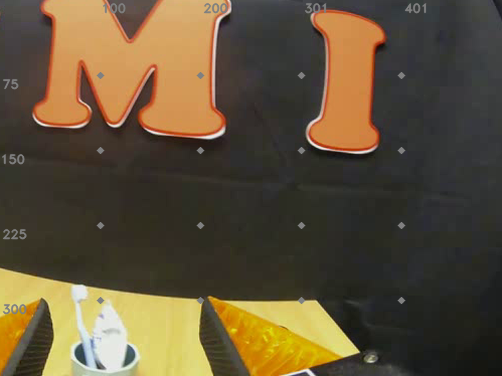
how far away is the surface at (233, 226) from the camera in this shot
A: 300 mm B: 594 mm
B
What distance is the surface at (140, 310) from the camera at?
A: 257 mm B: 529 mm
B
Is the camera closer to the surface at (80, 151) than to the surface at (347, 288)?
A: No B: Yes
B
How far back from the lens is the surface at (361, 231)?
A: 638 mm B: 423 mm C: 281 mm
A
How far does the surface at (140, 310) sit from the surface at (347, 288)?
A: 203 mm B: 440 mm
B
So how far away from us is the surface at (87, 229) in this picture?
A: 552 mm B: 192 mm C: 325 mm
A
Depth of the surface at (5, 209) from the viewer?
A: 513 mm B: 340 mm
A
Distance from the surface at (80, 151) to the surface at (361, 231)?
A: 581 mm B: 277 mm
A
